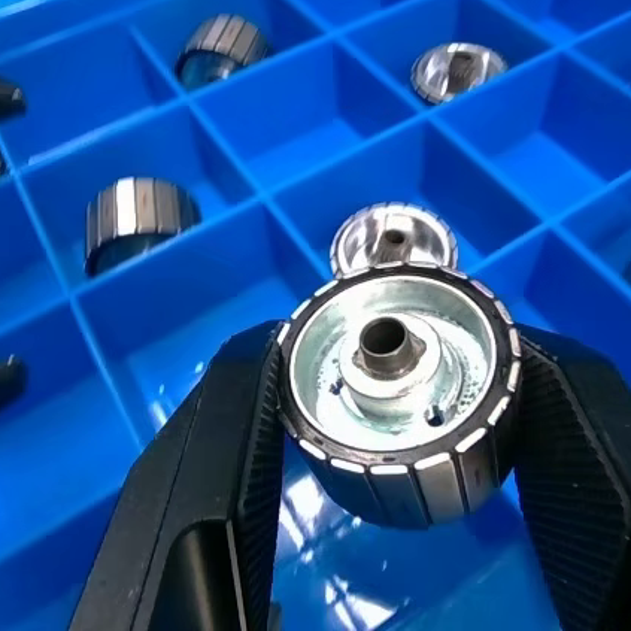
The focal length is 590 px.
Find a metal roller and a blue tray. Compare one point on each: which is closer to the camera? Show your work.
Metal roller: at (400, 373), depth ≈ 8.2 cm
Blue tray: at (549, 167), depth ≈ 22.1 cm
Compare the depths: 8.2 < 22.1
Closer: metal roller
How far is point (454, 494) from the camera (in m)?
0.080
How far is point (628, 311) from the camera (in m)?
0.149
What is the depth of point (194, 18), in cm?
22.6
